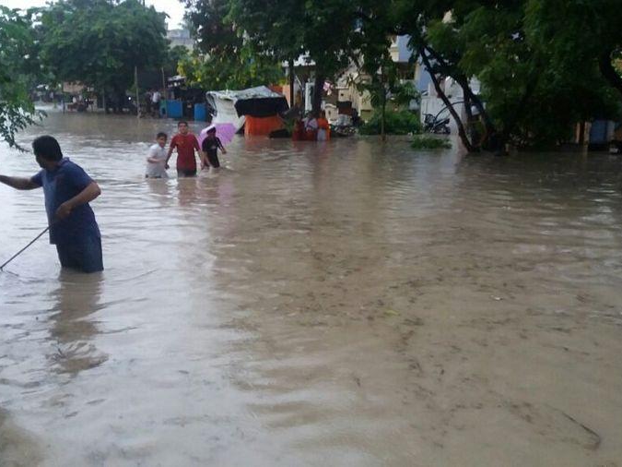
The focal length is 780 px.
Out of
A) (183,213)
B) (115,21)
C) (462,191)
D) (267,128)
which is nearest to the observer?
(183,213)

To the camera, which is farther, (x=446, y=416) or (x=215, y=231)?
(x=215, y=231)

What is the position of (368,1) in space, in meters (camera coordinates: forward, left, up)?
(21.37, -1.55, 6.29)

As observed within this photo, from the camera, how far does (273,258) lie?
8.27 m

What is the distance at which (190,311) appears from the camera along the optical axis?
6.30 m

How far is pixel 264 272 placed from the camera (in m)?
7.64

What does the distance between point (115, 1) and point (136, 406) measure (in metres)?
55.3

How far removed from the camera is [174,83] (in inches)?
1985

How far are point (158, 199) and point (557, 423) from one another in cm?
920

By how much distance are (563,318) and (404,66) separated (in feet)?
107

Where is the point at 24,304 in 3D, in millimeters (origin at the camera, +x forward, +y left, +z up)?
(6505, 2413, -594)

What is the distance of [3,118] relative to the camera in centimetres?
636

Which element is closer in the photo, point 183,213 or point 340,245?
point 340,245

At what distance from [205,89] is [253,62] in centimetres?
1156

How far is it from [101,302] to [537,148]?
18970 millimetres

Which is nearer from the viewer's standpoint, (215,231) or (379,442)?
(379,442)

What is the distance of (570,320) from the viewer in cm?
605

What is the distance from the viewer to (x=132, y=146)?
23813mm

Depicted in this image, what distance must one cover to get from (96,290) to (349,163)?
12.8 metres

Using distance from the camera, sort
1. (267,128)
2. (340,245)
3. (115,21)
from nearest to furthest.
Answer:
(340,245) → (267,128) → (115,21)

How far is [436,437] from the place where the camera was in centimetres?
406

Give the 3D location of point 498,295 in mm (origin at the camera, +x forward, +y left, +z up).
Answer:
(6741, -1595, -529)

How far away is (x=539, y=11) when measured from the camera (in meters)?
13.1
